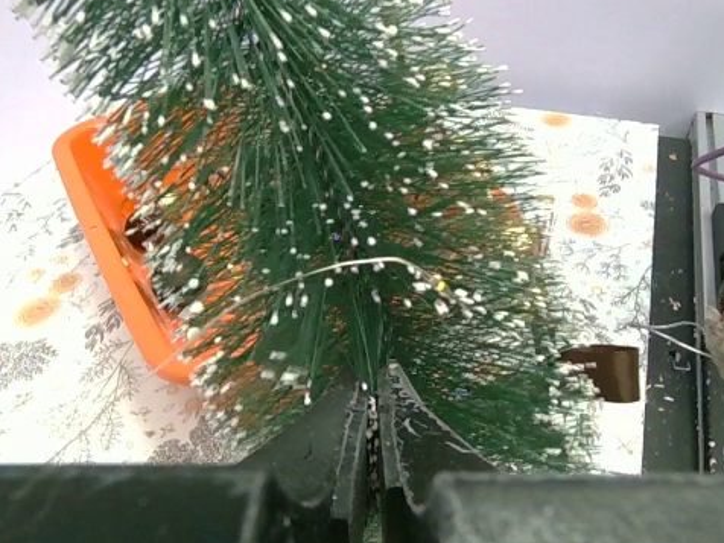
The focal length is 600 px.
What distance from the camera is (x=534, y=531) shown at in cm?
3.6

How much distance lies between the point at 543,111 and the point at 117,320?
0.570m

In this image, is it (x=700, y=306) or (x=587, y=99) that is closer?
(x=700, y=306)

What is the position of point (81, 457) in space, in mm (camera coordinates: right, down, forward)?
(-202, 134, 425)

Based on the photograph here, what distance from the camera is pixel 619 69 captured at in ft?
2.442

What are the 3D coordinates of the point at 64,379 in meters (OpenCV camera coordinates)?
(-0.241, 0.088, 0.482)

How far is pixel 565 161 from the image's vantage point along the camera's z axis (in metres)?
0.680

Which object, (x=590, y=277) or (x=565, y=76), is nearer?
(x=590, y=277)

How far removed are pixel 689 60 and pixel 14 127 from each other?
0.804 metres

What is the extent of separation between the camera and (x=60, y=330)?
526 mm

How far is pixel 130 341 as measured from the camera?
510 millimetres

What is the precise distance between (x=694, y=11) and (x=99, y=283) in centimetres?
71.2

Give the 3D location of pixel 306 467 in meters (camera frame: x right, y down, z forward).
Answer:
(-0.008, 0.027, 0.080)

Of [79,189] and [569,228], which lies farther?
[569,228]

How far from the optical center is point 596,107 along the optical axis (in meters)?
0.784

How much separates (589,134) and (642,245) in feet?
0.700

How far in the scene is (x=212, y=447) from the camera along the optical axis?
0.423 metres

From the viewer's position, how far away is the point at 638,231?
22.71 inches

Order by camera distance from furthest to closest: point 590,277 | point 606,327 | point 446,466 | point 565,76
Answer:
point 565,76, point 590,277, point 606,327, point 446,466

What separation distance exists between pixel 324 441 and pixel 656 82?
2.607 feet

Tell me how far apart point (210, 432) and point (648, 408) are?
0.324 metres

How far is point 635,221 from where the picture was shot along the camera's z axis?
0.590 metres

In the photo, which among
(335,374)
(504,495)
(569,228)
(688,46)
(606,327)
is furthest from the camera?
(688,46)
